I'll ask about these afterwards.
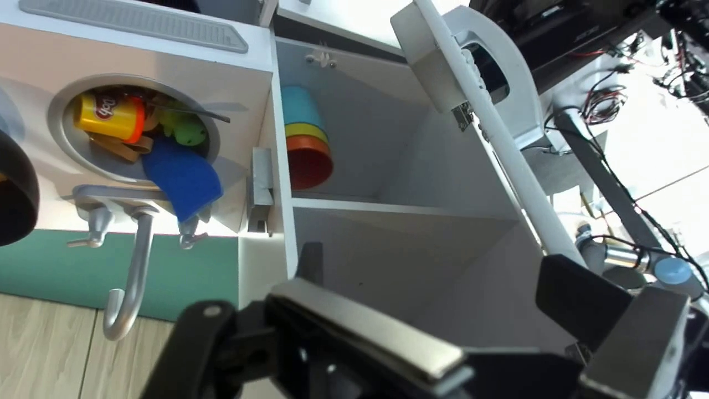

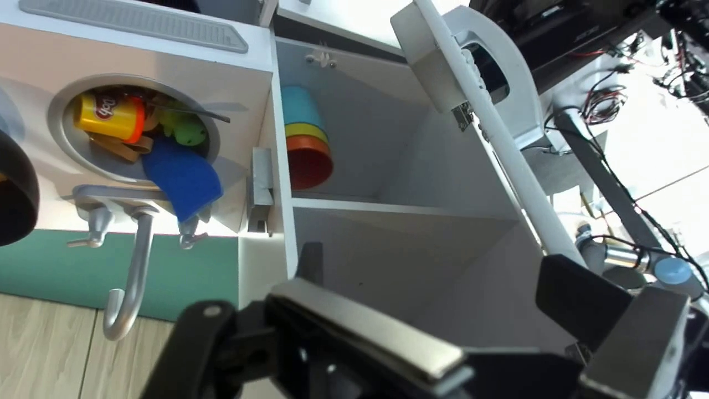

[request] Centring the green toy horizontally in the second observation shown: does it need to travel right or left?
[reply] right
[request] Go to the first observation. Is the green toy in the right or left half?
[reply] left
